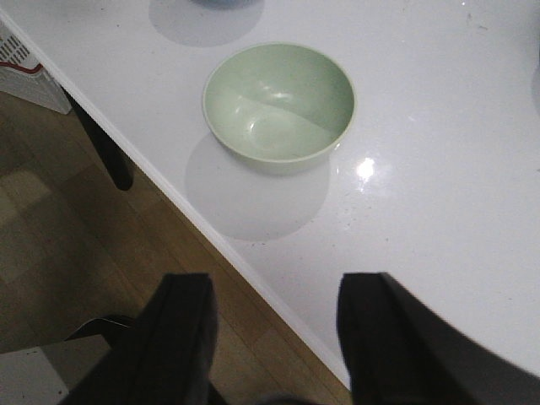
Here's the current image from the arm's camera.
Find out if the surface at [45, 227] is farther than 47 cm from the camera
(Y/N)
Y
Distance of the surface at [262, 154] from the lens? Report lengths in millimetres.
401 mm
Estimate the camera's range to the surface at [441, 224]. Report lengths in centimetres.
37.2 cm
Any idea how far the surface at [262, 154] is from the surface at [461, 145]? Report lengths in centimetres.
19.5 cm
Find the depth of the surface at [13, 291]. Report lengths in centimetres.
108.9 cm
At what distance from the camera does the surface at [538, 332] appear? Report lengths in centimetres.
33.0 cm
